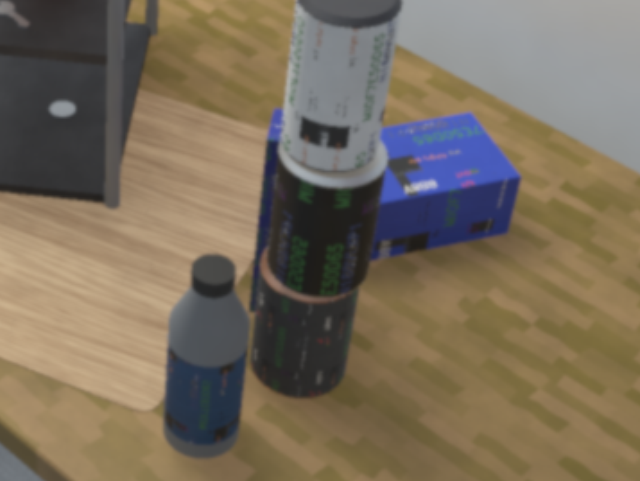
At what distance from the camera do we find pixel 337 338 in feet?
3.594

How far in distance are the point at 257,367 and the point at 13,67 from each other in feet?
1.449

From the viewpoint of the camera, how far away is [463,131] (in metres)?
1.294

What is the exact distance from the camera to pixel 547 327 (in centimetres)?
122.0

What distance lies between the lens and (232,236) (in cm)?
125.8

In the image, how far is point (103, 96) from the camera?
1.370 m

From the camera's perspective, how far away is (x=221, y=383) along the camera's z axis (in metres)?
1.027

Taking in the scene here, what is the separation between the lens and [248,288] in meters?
1.215

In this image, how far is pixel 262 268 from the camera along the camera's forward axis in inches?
42.43

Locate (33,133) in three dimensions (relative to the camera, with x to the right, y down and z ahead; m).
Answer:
(-0.258, -0.096, 1.318)

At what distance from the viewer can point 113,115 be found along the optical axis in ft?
3.940

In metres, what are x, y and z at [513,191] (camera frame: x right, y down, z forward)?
(0.161, -0.042, 1.264)

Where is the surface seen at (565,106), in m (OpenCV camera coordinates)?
(0.248, -0.136, 1.532)
